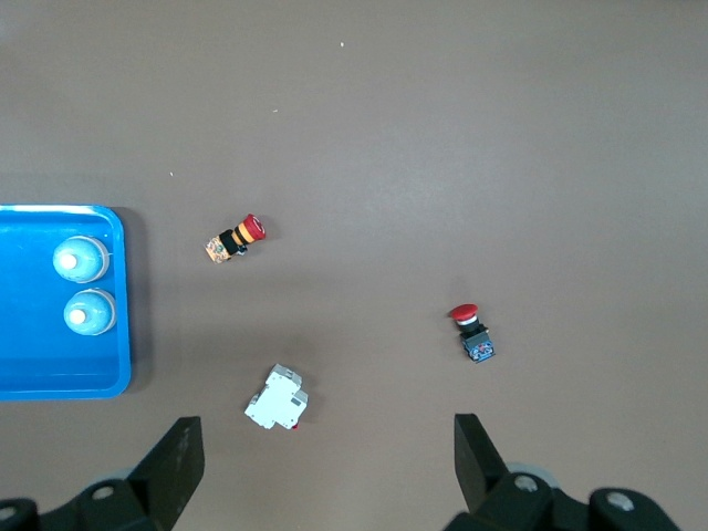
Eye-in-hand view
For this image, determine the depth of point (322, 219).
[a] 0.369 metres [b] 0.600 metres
[b]
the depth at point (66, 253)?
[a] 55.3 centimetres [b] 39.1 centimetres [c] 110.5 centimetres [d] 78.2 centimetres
[a]
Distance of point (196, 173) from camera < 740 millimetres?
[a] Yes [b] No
[a]
